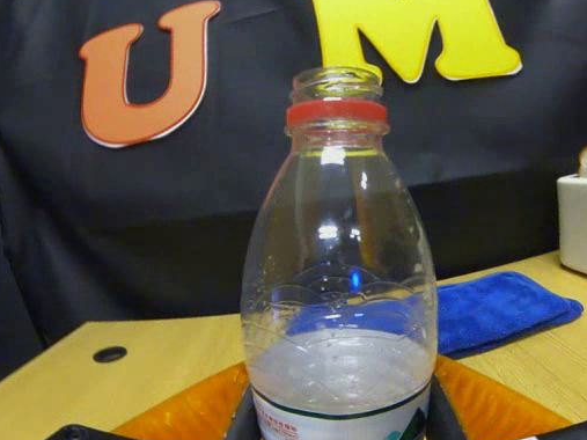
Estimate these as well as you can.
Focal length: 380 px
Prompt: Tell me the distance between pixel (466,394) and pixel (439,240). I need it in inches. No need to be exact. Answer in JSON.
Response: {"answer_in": 18}

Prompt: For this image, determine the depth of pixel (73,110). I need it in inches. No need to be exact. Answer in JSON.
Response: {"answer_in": 23}

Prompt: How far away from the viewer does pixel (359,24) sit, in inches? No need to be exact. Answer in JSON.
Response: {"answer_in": 19}

